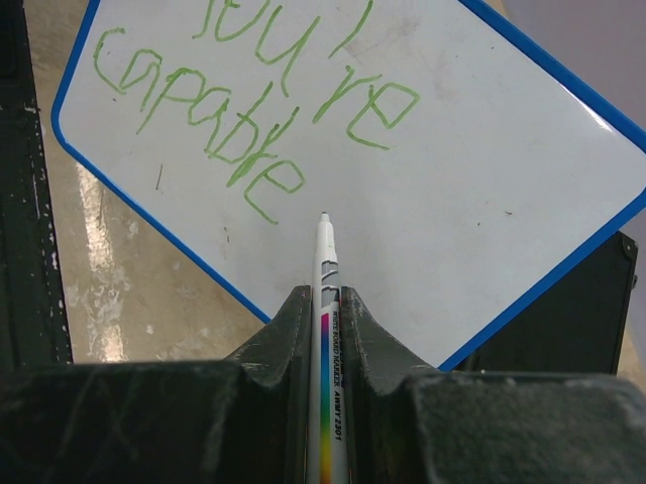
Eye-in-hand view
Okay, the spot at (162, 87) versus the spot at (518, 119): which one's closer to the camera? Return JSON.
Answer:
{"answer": "spot at (518, 119)"}
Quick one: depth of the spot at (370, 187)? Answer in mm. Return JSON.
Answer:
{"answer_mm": 225}
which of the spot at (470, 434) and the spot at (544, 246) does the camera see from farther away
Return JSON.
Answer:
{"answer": "spot at (544, 246)"}
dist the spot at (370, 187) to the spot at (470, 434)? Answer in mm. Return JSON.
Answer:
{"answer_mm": 201}
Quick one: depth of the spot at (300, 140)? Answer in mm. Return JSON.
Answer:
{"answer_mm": 227}
